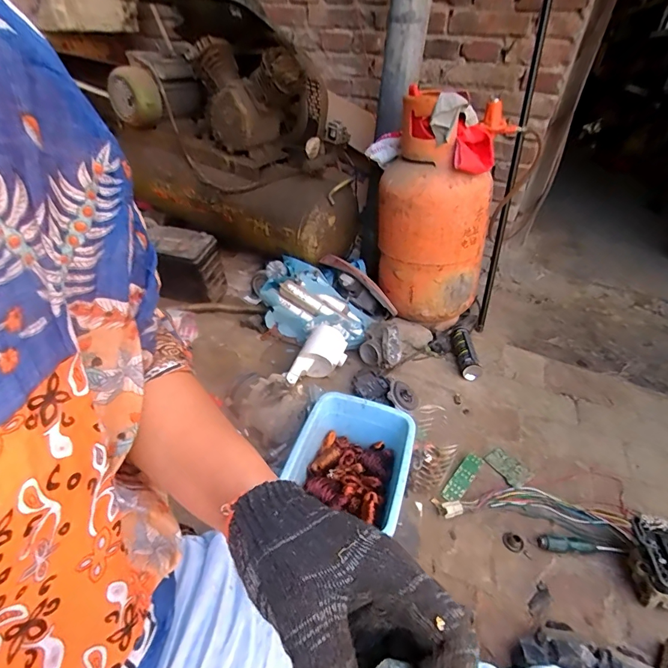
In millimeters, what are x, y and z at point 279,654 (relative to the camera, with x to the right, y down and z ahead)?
(-48, 280, 350)

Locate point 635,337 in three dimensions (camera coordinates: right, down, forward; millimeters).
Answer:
(937, 12, 1246)

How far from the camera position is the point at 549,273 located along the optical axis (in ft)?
4.766

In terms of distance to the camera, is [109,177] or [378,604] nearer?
[378,604]

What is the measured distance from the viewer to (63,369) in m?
0.209

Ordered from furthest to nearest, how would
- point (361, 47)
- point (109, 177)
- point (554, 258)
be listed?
point (554, 258)
point (361, 47)
point (109, 177)

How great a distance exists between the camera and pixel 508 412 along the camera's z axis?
1014 mm

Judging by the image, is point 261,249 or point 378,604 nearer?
point 378,604

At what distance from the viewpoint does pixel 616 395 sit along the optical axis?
1063mm

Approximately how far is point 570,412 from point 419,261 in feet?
1.823

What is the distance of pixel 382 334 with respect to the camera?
104.0 centimetres

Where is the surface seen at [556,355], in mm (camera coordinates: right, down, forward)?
(665, 64, 1198)

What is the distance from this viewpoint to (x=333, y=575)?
0.619 feet

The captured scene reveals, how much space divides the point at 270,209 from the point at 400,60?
21.64 inches

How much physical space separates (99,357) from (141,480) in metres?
0.140

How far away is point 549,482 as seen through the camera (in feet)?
2.786

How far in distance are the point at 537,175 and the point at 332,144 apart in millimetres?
688

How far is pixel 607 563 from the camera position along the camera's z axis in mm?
721

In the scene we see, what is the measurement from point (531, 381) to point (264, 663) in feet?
3.285

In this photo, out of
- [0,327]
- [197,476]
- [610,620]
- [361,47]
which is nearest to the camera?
[0,327]

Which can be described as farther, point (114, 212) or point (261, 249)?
point (261, 249)

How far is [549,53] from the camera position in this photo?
43.28 inches

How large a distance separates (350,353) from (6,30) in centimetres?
99.4
